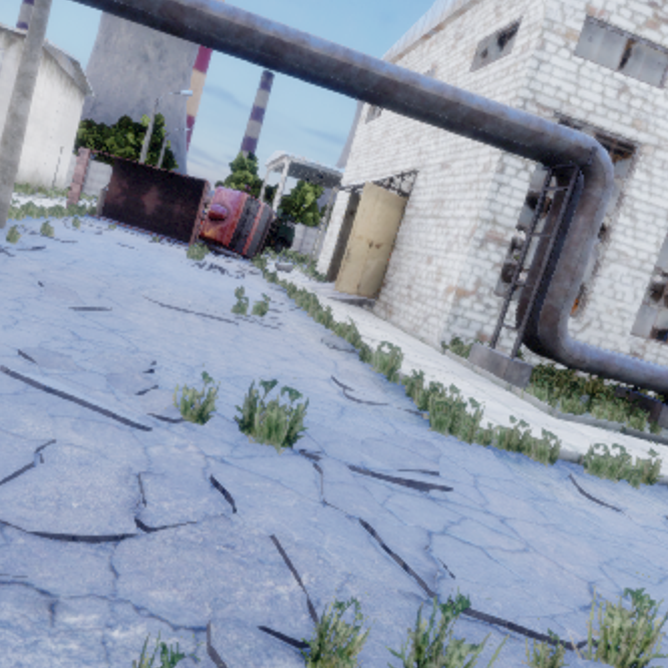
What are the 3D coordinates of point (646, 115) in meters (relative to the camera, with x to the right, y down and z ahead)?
(8.53, -6.01, 18.14)

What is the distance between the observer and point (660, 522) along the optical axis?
22.2 ft

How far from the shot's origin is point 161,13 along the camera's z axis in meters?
11.1

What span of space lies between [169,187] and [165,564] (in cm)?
2965

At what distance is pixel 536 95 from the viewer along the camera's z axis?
683 inches

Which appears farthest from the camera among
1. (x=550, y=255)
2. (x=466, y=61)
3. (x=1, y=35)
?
(x=1, y=35)

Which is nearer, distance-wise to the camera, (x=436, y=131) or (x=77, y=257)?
(x=77, y=257)

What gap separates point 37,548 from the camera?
9.49 feet

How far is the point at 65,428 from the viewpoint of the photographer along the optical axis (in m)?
4.39

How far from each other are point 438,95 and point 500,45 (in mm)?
16335

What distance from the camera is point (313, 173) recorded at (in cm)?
6001

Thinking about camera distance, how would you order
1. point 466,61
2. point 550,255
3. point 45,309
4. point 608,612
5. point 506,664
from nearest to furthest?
point 506,664 < point 608,612 < point 45,309 < point 550,255 < point 466,61

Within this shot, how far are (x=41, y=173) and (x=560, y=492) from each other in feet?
139

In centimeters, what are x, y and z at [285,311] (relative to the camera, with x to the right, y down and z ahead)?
(-118, -53, 1511)

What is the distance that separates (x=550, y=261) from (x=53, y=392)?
12278 mm

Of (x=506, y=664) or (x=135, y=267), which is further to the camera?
(x=135, y=267)

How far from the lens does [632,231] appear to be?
737 inches

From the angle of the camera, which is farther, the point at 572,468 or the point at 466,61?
the point at 466,61

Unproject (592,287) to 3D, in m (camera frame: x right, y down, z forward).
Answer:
(7.36, -1.33, 18.88)

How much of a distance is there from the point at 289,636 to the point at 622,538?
13.4ft

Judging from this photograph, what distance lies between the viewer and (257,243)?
33.2 metres

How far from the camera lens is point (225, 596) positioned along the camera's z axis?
2973 millimetres

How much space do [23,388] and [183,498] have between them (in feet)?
6.46
